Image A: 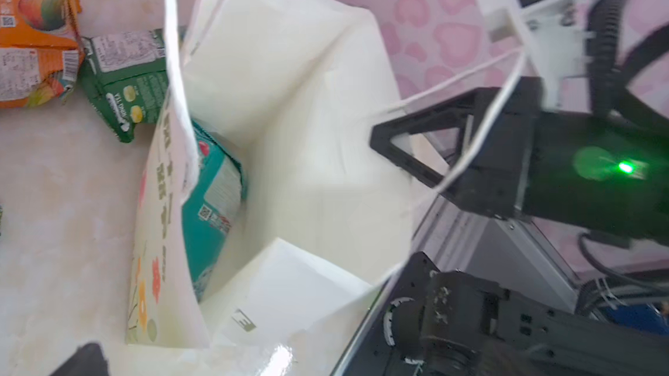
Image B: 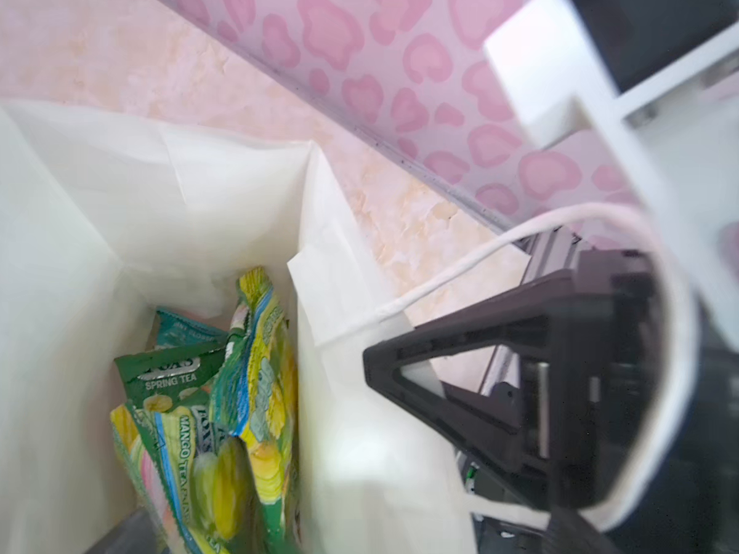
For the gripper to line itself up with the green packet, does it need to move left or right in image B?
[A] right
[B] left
[B] left
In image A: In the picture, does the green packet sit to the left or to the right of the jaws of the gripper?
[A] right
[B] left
[B] left
